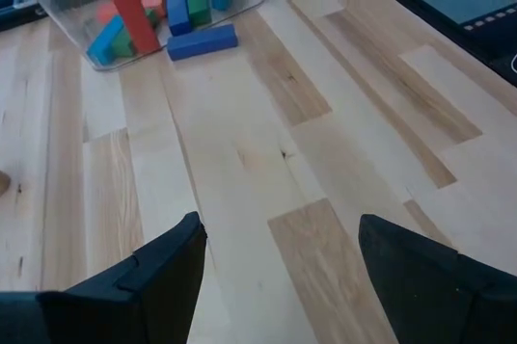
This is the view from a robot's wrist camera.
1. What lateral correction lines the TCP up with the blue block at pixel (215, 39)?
5.2 centimetres to the left, roughly.
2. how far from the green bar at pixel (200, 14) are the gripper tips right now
The fingertips are 34.2 centimetres from the green bar at pixel (200, 14).
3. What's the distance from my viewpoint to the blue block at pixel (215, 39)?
Roughly 33.3 centimetres.
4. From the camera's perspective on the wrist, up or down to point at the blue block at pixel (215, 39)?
Direction: up.
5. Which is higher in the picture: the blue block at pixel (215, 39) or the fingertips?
The blue block at pixel (215, 39) is higher in the picture.
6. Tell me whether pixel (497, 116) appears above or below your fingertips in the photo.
In the photo, pixel (497, 116) is above the fingertips.
